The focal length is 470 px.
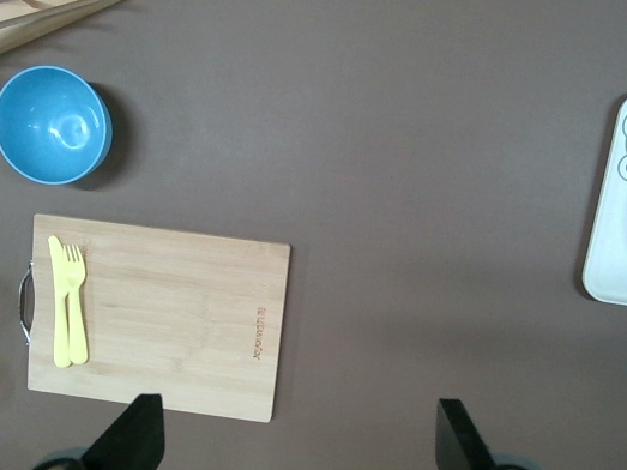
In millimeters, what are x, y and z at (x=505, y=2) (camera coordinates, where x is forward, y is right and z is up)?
(557, 232, 280)

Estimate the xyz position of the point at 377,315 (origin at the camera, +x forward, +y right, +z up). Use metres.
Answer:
(0.598, 0.083, -0.105)

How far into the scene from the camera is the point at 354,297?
0.598 m

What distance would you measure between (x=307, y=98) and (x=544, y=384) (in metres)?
0.479

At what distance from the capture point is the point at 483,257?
58.4 cm

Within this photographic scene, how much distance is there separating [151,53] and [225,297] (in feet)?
1.046

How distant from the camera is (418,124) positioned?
0.575 meters

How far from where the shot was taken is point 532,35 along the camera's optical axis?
55.8cm

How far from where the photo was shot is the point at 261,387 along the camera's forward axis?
23.82 inches

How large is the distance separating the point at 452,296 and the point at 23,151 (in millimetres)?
559

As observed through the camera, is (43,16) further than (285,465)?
No

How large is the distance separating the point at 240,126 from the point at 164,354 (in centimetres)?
31.0

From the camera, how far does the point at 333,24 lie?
1.875 ft

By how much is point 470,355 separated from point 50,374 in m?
0.555

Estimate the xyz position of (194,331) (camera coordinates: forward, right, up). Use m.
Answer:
(0.603, -0.153, -0.125)

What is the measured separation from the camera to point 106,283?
1.981 feet

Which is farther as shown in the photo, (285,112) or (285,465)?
(285,465)

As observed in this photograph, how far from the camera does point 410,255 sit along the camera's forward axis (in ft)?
1.933

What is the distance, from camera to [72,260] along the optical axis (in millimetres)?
599

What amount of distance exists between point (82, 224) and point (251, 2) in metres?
0.348
